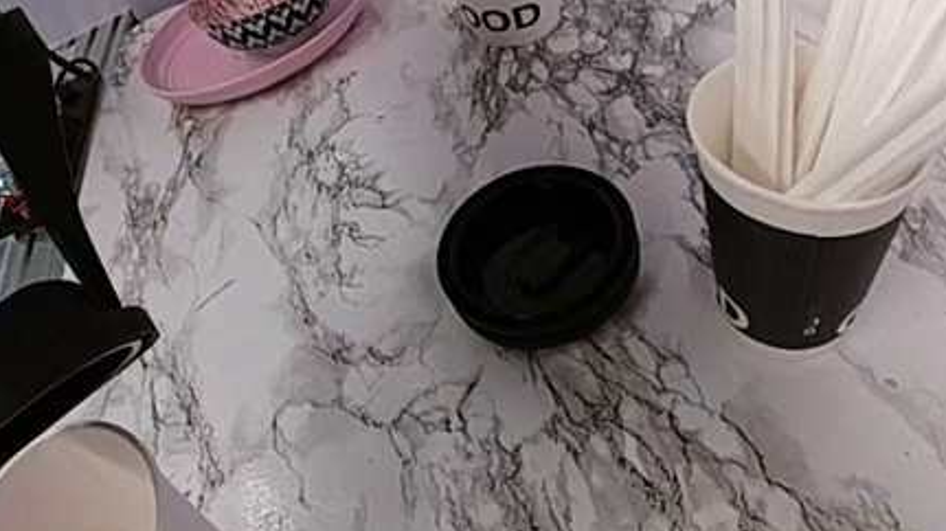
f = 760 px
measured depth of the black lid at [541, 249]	34.8cm
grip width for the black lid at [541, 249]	8.8cm
